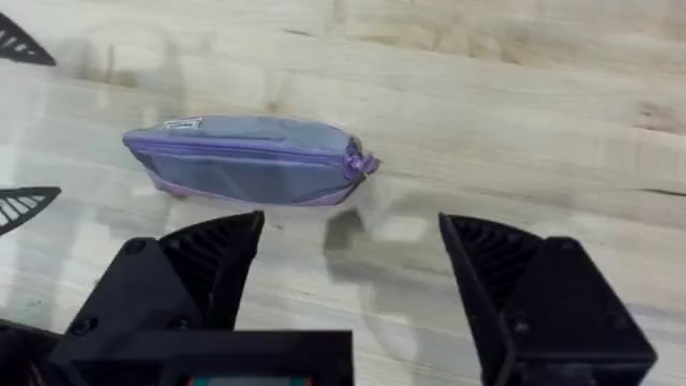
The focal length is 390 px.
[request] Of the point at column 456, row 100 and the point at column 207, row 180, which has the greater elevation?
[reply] point at column 207, row 180
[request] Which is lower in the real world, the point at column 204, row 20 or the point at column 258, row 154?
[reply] point at column 204, row 20
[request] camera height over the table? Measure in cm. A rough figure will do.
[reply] 41
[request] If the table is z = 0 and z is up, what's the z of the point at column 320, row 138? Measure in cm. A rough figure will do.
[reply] 5
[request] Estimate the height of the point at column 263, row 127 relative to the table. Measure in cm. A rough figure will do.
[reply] 5
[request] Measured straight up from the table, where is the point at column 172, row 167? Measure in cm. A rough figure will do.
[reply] 6
